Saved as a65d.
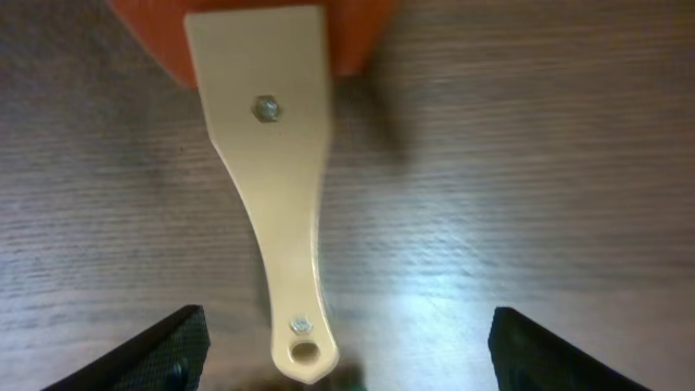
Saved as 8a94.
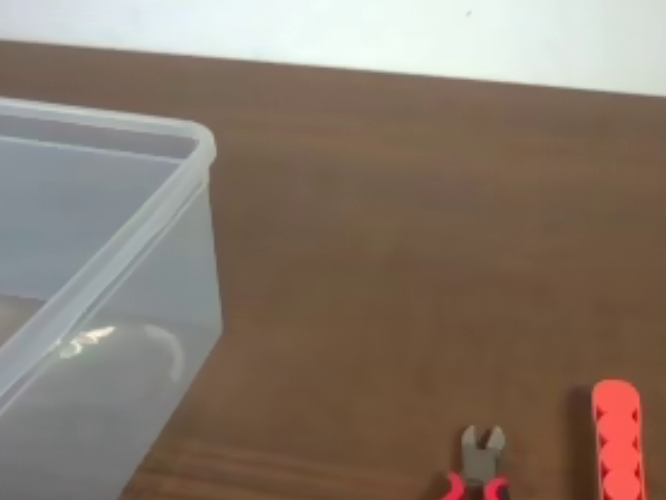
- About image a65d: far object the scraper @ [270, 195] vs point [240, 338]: point [240, 338]
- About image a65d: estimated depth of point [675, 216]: 0.137 m
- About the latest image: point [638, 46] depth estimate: 0.558 m
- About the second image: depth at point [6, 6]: 0.696 m
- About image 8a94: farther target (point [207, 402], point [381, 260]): point [381, 260]
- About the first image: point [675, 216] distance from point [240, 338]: 0.180 m
